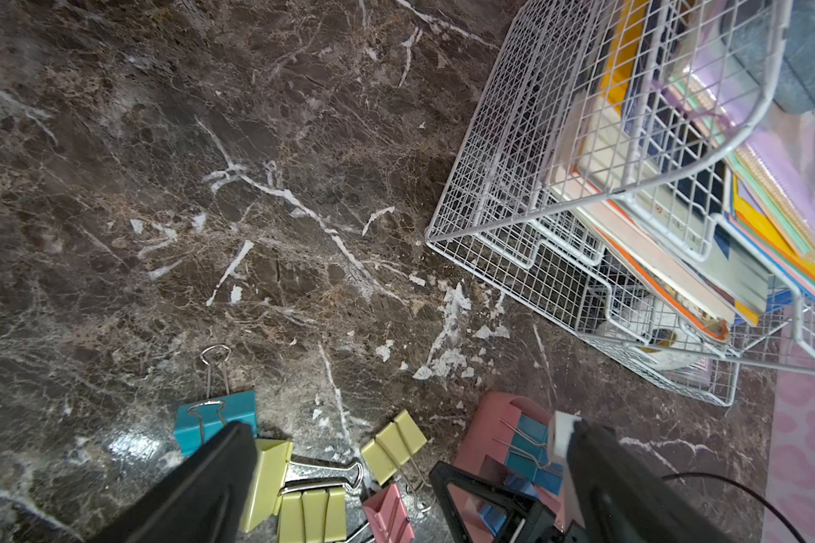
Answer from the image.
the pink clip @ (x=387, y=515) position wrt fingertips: left by 20 mm, then down by 225 mm, then forward by 94 mm
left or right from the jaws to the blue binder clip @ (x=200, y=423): left
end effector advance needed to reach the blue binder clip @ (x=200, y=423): 87 mm
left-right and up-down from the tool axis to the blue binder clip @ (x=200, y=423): left by 139 mm, then down by 108 mm
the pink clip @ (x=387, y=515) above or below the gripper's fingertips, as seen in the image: below
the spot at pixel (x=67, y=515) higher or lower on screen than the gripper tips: lower
